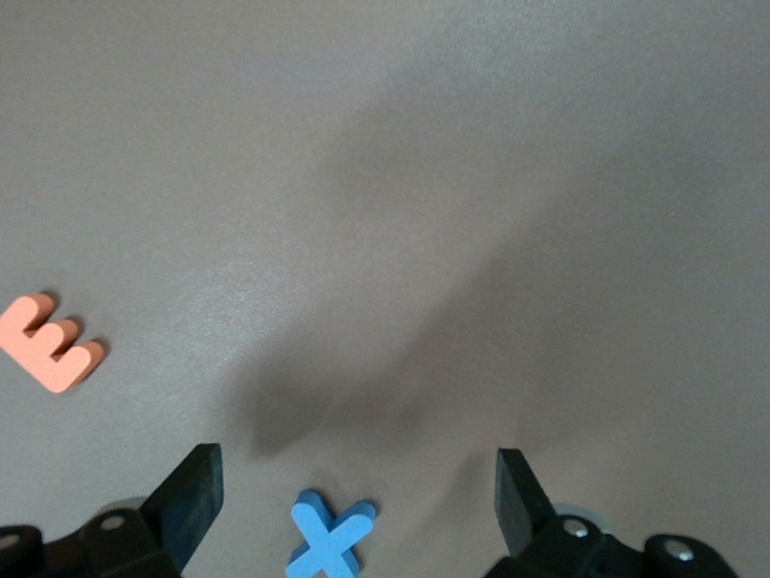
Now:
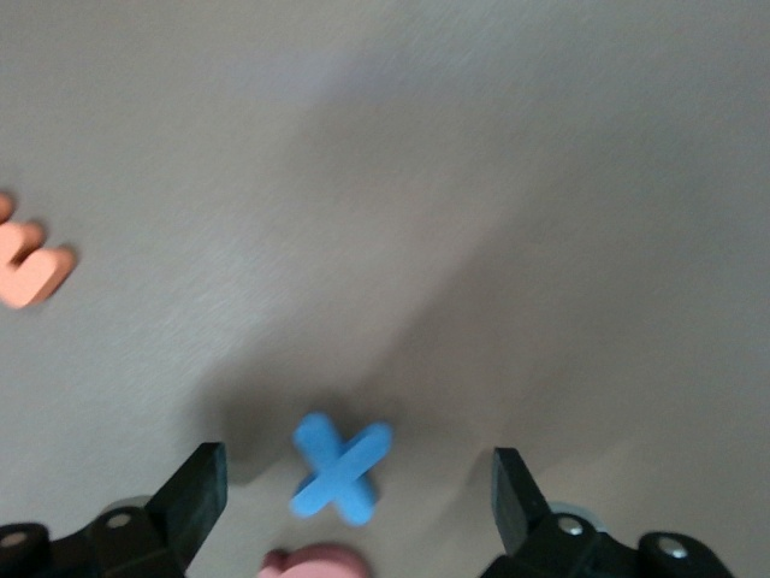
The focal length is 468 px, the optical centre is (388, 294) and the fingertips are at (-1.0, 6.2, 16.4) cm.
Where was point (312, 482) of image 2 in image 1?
[305, 553]
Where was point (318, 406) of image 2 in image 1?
[312, 485]
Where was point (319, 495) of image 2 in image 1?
[310, 565]
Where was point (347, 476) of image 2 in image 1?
[336, 549]
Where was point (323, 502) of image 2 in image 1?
[313, 571]
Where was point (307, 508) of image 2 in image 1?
[299, 575]
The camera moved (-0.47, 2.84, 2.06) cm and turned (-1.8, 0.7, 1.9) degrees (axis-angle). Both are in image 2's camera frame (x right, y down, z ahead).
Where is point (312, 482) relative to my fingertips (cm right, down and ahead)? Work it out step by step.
Match in image 1: (305, 553)
Lens distortion: small
Corrected for the turn = (305, 553) rotated by (1.8, -0.7, -1.9) degrees = (309, 537)
Parallax in y = 537 - 482 = 55 px
Pixels from centre = 537 - 294 = 243 px
Depth = (focal length * move down - pixels from centre * move ahead) / parallax = (468 * 2.84 - 243 * 2.06) / 55 = (1329.12 - 500.58) / 55 = 828.54 / 55 = 15.1 cm
Right of the camera = (x - centre x) * depth / focal length = (312 - 388) * 15.1 / 468 = -2.5 cm
Down from the camera = (y - centre y) * depth / focal length = (482 - 294) * 15.1 / 468 = 6.1 cm
From the fingertips = (right, down, depth) - fingertips = (-2.5, 6.1, 15.1) - (-1.0, 6.2, 16.4) = (-1.5, -0.1, -1.3) cm
Is that point where the fingertips would close? yes
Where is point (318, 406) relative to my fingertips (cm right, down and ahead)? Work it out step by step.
Match in image 1: (312, 485)
Lens distortion: small
Corrected for the turn = (312, 485) rotated by (1.8, -0.7, -1.9) degrees = (313, 471)
Parallax in y = 471 - 406 = 65 px
Pixels from centre = 471 - 294 = 177 px
Depth = (focal length * move down - pixels from centre * move ahead) / parallax = (468 * 2.84 - 177 * 2.06) / 65 = (1329.12 - 364.62) / 65 = 964.5 / 65 = 14.8 cm
Right of the camera = (x - centre x) * depth / focal length = (318 - 388) * 14.8 / 468 = -2.2 cm
Down from the camera = (y - centre y) * depth / focal length = (406 - 294) * 14.8 / 468 = 3.5 cm
From the fingertips = (right, down, depth) - fingertips = (-2.2, 3.5, 14.8) - (-1.0, 6.2, 16.4) = (-1.2, -2.7, -1.6) cm
Is that point where the fingertips would close? no
